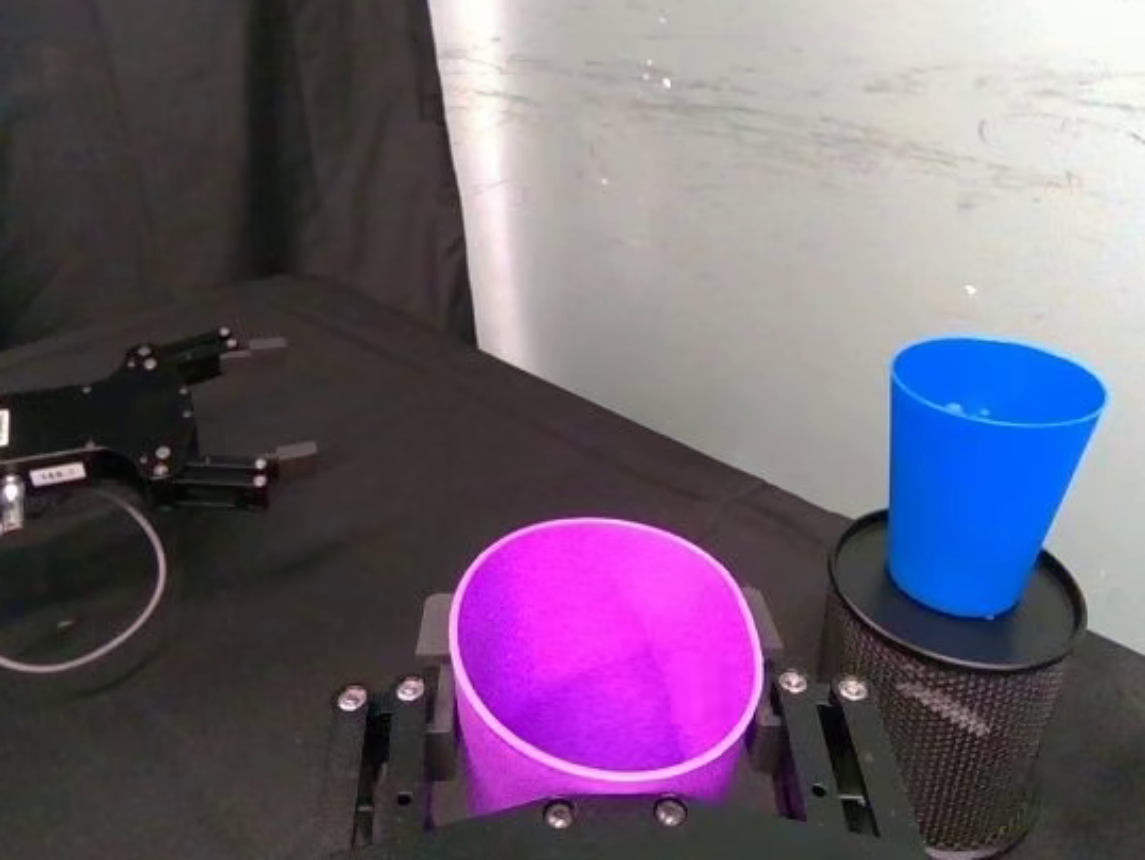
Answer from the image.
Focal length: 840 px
Check the length of the blue cup.
1: 5.0 centimeters 2: 2.6 centimeters 3: 9.5 centimeters 4: 18.1 centimeters
3
